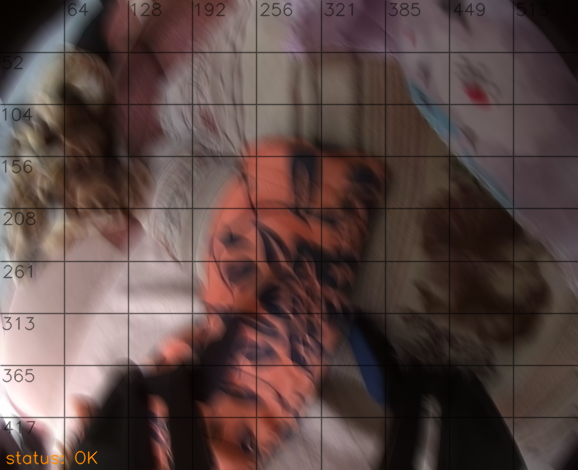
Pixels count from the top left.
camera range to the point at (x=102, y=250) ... 31.7 centimeters
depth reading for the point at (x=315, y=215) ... 9.2 centimeters
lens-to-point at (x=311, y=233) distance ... 9.4 centimeters
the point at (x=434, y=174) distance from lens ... 6.8 centimeters
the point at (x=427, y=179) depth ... 7.1 centimeters
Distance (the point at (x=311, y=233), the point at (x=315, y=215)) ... 0.8 centimeters
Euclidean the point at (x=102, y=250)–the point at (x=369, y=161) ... 46.8 centimeters
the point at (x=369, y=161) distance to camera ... 8.1 centimeters
